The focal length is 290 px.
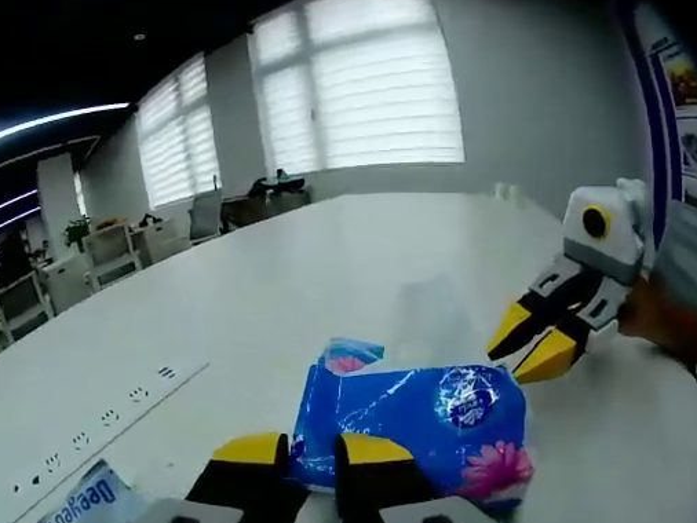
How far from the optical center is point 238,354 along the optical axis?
28.8 cm

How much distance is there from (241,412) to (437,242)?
1.698 ft

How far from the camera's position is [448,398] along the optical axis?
0.108 m

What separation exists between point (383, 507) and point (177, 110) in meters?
3.877

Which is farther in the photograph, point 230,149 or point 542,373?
point 230,149

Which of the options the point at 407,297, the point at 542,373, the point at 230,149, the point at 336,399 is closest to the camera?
the point at 336,399

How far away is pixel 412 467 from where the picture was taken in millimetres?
72

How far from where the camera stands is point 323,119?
7.173ft

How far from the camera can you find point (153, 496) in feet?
0.375

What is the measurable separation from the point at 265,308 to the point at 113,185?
5.296 meters

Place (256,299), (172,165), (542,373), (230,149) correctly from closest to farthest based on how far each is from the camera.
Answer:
(542,373)
(256,299)
(230,149)
(172,165)

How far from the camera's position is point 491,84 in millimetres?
1584

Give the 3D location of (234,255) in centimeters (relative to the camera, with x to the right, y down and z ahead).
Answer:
(-28.3, -2.0, 69.4)

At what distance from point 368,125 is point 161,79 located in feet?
9.541

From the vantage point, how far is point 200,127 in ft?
8.813

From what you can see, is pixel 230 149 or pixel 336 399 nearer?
pixel 336 399

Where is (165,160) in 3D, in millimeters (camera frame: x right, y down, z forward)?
(-2276, -1388, 3063)

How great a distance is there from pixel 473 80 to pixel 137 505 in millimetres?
2343

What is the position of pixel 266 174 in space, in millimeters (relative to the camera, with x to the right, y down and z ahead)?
(-727, -814, 2515)

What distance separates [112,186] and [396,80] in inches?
188.09

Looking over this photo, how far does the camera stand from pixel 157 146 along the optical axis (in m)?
3.051

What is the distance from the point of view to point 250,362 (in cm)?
27.4

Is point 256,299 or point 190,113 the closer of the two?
point 256,299
